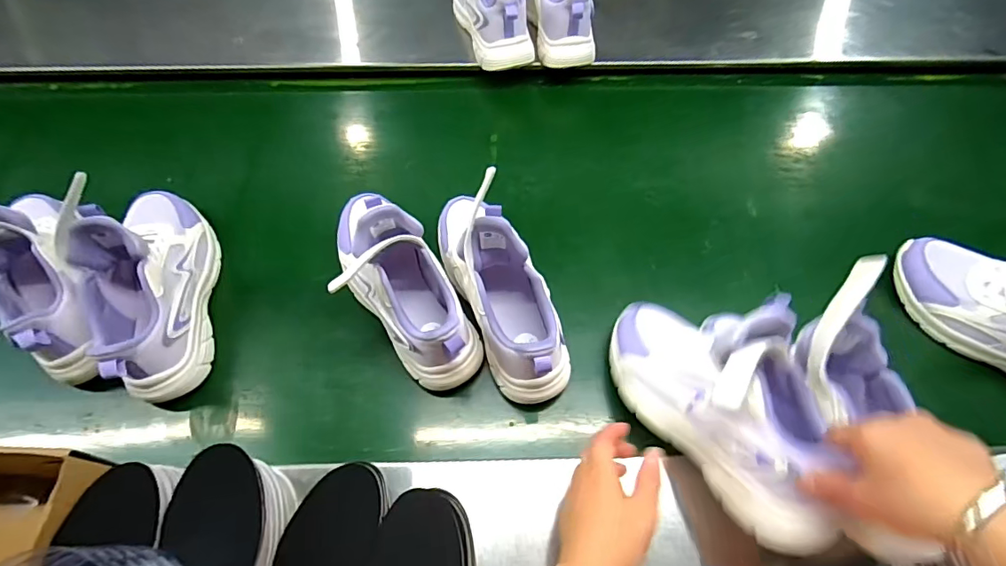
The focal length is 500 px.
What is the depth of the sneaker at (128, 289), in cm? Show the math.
Edges: (149, 191), (149, 403)
Real size across the view ≈ 21.8 cm
Apparent size = 403 - 191 = 212 px
Distance = focal length · real size / apparent size = 500 · 21.8 / 212 = 51.4 cm
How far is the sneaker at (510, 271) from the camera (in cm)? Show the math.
Edges: (462, 195), (552, 400)
Real size across the view ≈ 23.5 cm
Apparent size = √((552 - 462)² + (400 - 195)²) = 224 px
Distance = focal length · real size / apparent size = 500 · 23.5 / 224 = 52.5 cm
